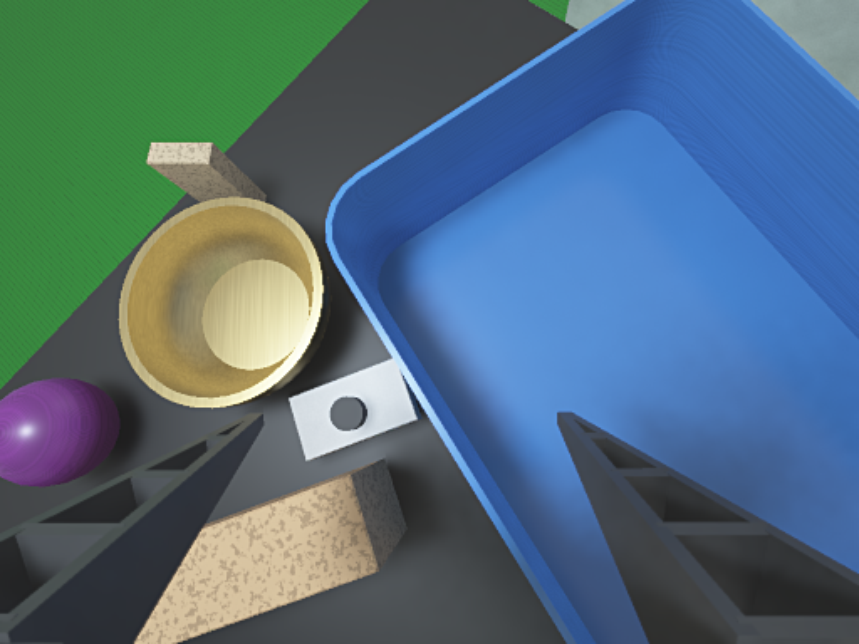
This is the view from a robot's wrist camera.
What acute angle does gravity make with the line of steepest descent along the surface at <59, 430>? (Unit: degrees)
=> 40
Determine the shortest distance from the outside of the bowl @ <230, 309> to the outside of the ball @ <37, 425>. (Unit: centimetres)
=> 3.3
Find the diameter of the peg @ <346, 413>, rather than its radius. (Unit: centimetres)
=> 1.7
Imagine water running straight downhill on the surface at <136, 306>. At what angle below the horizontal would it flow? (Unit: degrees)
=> 86
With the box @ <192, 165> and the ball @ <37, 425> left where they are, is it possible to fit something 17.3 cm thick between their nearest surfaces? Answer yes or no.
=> no
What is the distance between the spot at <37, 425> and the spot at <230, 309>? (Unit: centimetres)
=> 10.4
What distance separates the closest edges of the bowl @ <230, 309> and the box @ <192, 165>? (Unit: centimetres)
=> 1.0
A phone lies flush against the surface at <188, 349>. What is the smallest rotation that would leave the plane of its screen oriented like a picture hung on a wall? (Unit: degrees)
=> 42
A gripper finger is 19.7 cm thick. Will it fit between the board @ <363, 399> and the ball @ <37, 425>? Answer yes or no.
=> no
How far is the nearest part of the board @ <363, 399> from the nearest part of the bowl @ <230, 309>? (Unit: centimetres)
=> 0.8
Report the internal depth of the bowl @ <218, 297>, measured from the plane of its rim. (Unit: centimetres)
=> 3.7
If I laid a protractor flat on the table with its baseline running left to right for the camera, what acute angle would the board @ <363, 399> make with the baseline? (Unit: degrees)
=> 20
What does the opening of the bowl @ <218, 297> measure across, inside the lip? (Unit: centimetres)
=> 10.2
